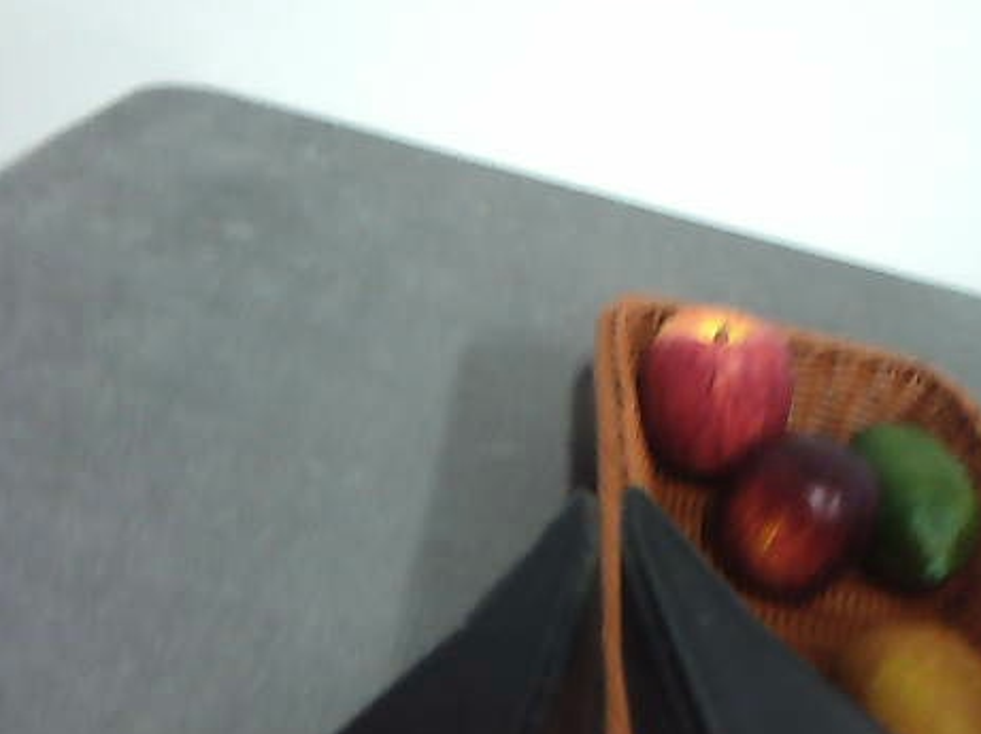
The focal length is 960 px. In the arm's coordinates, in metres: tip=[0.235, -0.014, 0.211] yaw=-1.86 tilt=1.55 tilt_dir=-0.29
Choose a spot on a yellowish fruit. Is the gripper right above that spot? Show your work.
Yellowish fruit: pixel (939, 701)
Going straight down, the gripper lands: below the picture
Gap right in the picture ≈ 0.138 m
Gap up in the picture ≈ 0.128 m
Picture right, in the arm's axes = (cos(yaw), sin(yaw)) = (cos(-1.86), sin(-1.86)) = (-0.285, -0.958)
Picture up, in the arm's axes = (-sin(yaw), cos(yaw)) = (0.958, -0.285)
Move = gap right × picture right + gap up × picture up = 0.138 × (-0.285, -0.958) + 0.128 × (0.958, -0.285) = (0.083, -0.169) m
Target = tip + move = (0.235, -0.014) + (0.083, -0.169) = (0.318, -0.183) m
Distance to move = √(0.083² + (-0.169)²) = 0.188 m
Lined up (within 0.02 m)? 0.188 ≥ 0.02, so no
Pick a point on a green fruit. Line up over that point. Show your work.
Green fruit: pixel (918, 505)
Going straight down, the gripper lands: below the picture
Gap right in the picture ≈ 0.161 m
Gap up in the picture ≈ 0.231 m
Picture right, in the arm's axes = (cos(yaw), sin(yaw)) = (cos(-1.86), sin(-1.86)) = (-0.285, -0.958)
Picture up, in the arm's axes = (-sin(yaw), cos(yaw)) = (0.958, -0.285)
Move = gap right × picture right + gap up × picture up = 0.161 × (-0.285, -0.958) + 0.231 × (0.958, -0.285) = (0.175, -0.220) m
Target = tip + move = (0.235, -0.014) + (0.175, -0.220) = (0.410, -0.234) m
Distance to move = √(0.175² + (-0.220)²) = 0.281 m
Already lined up (within 0.02 m)? 0.281 ≥ 0.02, so no
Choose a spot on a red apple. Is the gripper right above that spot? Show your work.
Red apple: pixel (720, 388)
Going straight down, the gripper lands: below the picture
Gap right in the picture ≈ 0.076 m
Gap up in the picture ≈ 0.265 m
Picture right, in the arm's axes = (cos(yaw), sin(yaw)) = (cos(-1.86), sin(-1.86)) = (-0.285, -0.958)
Picture up, in the arm's axes = (-sin(yaw), cos(yaw)) = (0.958, -0.285)
Move = gap right × picture right + gap up × picture up = 0.076 × (-0.285, -0.958) + 0.265 × (0.958, -0.285) = (0.232, -0.148) m
Target = tip + move = (0.235, -0.014) + (0.232, -0.148) = (0.467, -0.162) m
Distance to move = √(0.232² + (-0.148)²) = 0.275 m
Lined up (within 0.02 m)? 0.275 ≥ 0.02, so no
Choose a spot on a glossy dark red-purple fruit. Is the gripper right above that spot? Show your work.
Glossy dark red-purple fruit: pixel (790, 511)
Going straight down, the gripper lands: below the picture
Gap right in the picture ≈ 0.102 m
Gap up in the picture ≈ 0.207 m
Picture right, in the arm's axes = (cos(yaw), sin(yaw)) = (cos(-1.86), sin(-1.86)) = (-0.285, -0.958)
Picture up, in the arm's axes = (-sin(yaw), cos(yaw)) = (0.958, -0.285)
Move = gap right × picture right + gap up × picture up = 0.102 × (-0.285, -0.958) + 0.207 × (0.958, -0.285) = (0.169, -0.157) m
Target = tip + move = (0.235, -0.014) + (0.169, -0.157) = (0.404, -0.171) m
Distance to move = √(0.169² + (-0.157)²) = 0.231 m
Lined up (within 0.02 m)? 0.231 ≥ 0.02, so no
